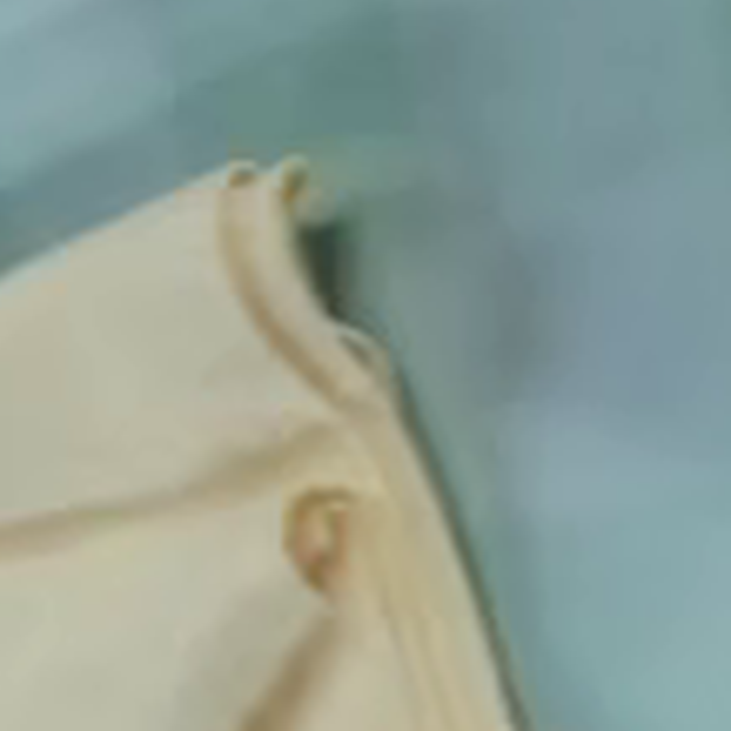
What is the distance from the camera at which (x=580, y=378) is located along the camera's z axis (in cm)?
21.1

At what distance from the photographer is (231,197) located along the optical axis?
9.13 inches

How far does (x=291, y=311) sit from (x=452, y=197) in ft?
0.096

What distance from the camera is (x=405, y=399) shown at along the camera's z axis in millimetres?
228

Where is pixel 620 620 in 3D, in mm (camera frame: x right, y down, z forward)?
(35, 35, 216)

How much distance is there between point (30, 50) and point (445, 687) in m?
0.122

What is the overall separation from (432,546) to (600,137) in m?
0.064

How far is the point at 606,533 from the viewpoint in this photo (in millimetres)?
214

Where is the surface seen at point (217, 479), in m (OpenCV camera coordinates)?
(-0.024, 0.018, 0.251)

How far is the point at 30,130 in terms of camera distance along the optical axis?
0.259 m

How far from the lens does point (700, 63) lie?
0.192 meters

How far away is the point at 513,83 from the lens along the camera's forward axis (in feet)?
0.676

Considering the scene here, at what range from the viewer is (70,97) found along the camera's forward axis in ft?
0.827

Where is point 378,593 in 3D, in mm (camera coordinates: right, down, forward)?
(2, 35, 238)

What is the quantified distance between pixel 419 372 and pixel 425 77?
1.60 inches

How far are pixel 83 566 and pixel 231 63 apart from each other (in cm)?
9.6

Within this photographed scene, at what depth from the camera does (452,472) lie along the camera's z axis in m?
0.227
